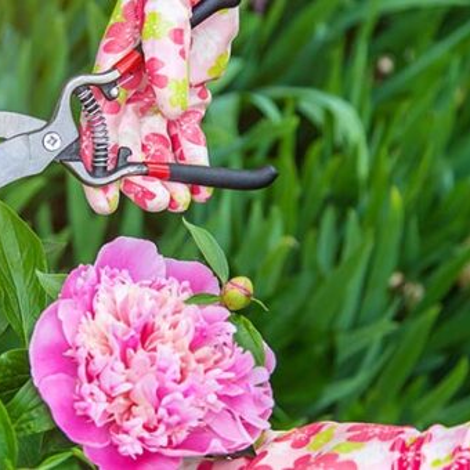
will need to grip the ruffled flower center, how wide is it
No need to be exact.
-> 0.1 metres.
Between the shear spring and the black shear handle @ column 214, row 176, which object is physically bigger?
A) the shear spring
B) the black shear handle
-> B) the black shear handle
